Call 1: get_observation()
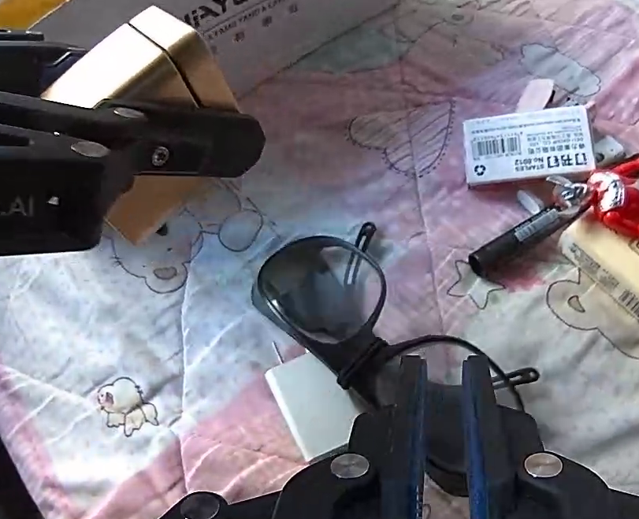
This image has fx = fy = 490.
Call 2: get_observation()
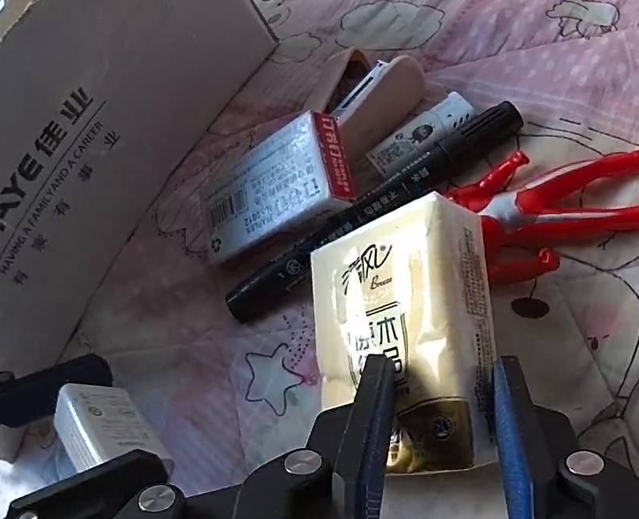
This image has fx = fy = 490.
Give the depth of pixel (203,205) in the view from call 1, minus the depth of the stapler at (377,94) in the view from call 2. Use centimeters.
8.2 centimetres
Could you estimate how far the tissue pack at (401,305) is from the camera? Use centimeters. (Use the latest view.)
about 12.8 centimetres
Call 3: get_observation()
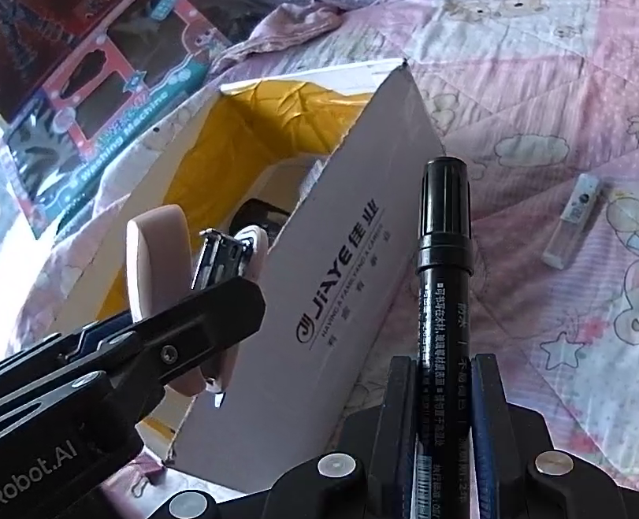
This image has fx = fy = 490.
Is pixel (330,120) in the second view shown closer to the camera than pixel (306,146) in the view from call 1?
yes
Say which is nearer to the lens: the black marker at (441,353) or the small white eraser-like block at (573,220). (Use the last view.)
the black marker
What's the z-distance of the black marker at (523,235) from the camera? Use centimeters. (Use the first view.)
about 22.2 centimetres
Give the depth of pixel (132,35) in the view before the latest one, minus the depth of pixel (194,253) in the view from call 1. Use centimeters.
-4.9 centimetres
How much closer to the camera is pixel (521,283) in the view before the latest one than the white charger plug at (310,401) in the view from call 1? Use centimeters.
5.1 centimetres
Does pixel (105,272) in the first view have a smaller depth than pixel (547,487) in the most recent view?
no
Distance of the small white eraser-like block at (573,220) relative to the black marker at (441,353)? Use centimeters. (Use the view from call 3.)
about 25.0 centimetres
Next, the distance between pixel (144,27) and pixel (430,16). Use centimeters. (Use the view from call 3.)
about 54.0 centimetres
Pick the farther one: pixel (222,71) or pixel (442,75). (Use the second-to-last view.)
pixel (222,71)
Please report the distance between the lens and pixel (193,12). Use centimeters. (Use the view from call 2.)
about 22.6 centimetres
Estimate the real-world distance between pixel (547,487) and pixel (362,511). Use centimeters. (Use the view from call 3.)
about 3.1 centimetres
